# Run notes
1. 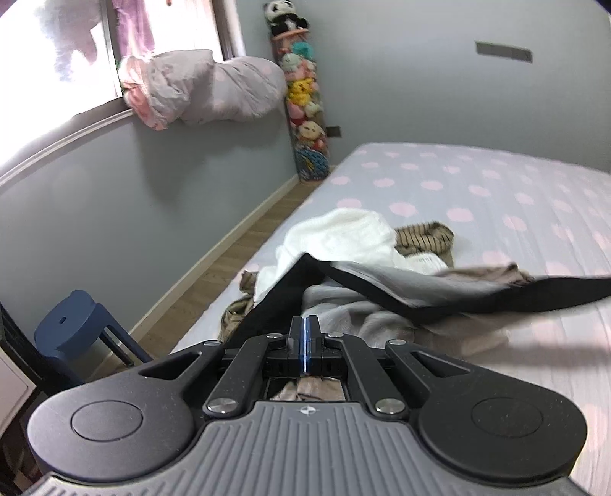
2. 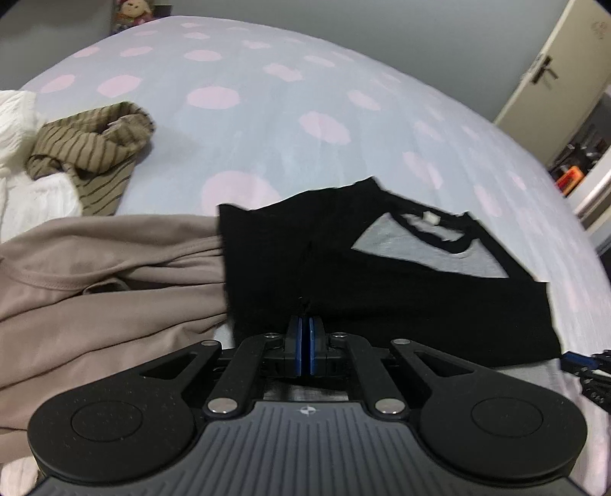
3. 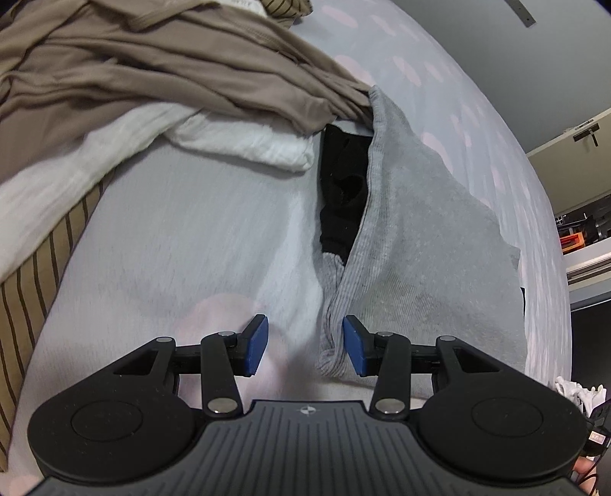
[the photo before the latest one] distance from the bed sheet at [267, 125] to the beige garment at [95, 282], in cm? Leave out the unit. 25.3
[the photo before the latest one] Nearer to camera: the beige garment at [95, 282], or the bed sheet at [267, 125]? beige garment
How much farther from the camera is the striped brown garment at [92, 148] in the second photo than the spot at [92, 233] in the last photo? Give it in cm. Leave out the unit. 5.6
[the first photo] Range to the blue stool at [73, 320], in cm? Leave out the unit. 58.8
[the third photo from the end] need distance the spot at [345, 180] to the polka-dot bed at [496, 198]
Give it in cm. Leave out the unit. 47.9
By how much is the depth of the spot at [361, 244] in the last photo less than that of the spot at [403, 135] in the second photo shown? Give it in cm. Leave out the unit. 23.6
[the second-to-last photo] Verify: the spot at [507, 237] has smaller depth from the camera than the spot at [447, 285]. No
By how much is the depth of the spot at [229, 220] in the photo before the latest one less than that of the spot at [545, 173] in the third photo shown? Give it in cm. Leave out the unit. 136.3
